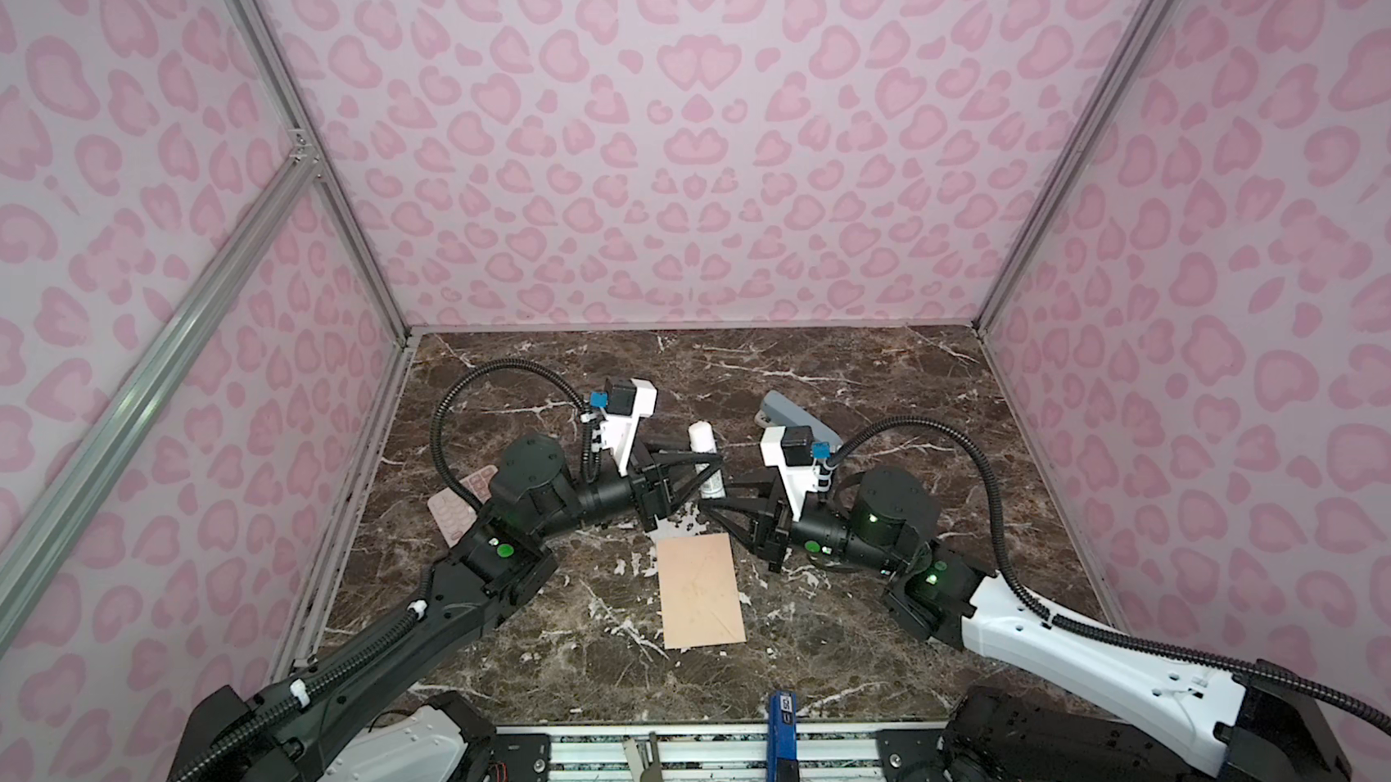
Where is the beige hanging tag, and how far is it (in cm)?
(646, 770), 72.6 cm
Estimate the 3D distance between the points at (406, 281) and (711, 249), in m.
0.590
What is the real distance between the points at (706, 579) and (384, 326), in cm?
80.0
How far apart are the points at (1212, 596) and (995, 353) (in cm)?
58.2
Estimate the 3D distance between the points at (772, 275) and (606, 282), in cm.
32.2
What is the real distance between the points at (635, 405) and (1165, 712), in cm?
46.7
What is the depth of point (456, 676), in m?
0.825
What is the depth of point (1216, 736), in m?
0.416
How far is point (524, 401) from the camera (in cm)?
112.4
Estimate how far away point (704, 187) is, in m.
1.039
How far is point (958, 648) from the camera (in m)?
0.561
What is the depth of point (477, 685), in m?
0.816
